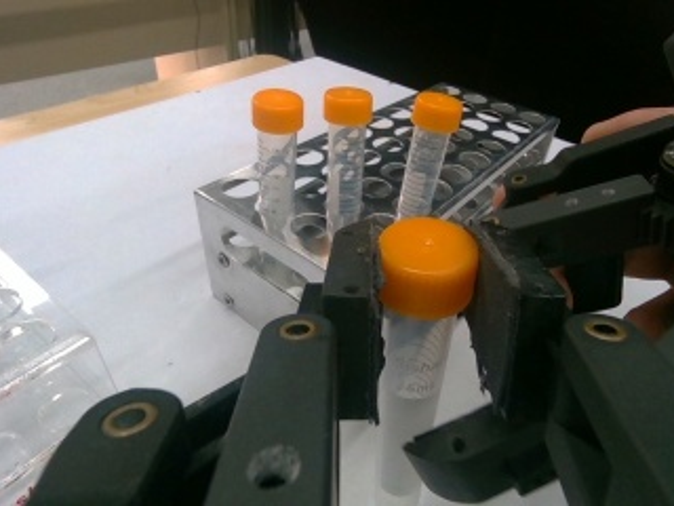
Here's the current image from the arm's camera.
The orange-capped tube @ (428, 270) is at a depth of 9.2 cm.
The z-distance from the camera to point (298, 374) is 6.2 cm.
The Euclidean distance from point (68, 123) to the orange-capped tube @ (428, 270) measures 50.0 cm.
Along the camera's viewing axis, point (609, 76) is 88.7 cm out.
Looking through the camera, point (68, 123) is about 47.9 cm away.
In the comparison between point (607, 165) and point (150, 241), the closer to the camera is point (607, 165).
In this image, the depth of point (533, 104) is roughly 102.8 cm.
